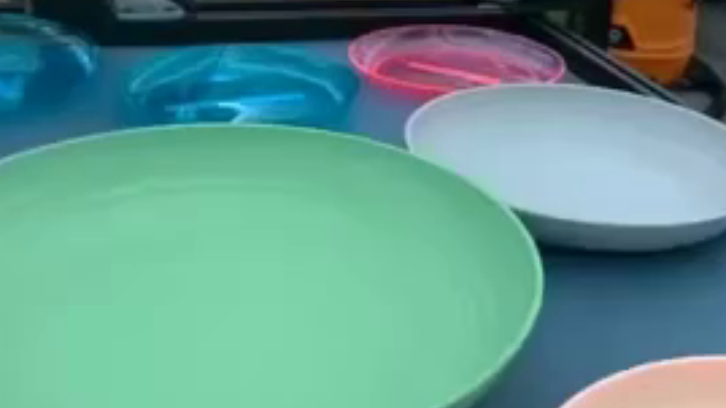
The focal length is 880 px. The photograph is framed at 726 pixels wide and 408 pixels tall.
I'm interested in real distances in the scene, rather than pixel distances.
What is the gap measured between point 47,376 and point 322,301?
0.353 feet

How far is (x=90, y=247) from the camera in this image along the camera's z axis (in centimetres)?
38.6

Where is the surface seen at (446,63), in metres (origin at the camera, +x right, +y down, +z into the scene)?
(0.063, -0.102, 0.663)

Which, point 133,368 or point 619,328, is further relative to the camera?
point 619,328

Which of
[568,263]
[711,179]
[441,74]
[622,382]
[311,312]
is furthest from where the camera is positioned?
[441,74]

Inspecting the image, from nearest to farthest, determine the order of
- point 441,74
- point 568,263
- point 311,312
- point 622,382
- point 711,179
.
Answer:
point 622,382
point 311,312
point 568,263
point 711,179
point 441,74

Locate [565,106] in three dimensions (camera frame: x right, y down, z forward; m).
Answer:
(0.127, -0.059, 0.550)

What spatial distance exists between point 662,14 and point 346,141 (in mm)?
2957

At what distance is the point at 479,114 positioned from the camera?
1.734ft

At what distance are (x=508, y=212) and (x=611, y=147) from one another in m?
0.195

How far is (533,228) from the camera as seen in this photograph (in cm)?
39.9

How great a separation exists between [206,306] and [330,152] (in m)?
0.116

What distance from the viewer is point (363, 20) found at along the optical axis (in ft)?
2.418

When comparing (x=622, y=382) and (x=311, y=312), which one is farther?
(x=311, y=312)

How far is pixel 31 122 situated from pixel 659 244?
36.7cm

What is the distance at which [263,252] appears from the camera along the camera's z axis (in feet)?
1.271

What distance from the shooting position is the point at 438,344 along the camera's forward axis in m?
0.313

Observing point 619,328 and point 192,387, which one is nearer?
point 192,387

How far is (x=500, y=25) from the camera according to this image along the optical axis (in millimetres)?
757

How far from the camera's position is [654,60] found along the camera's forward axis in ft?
10.337

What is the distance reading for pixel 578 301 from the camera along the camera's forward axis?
37.1 centimetres

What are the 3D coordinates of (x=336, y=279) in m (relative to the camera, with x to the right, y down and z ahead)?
(-0.011, 0.032, 0.367)

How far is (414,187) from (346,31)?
35.4cm
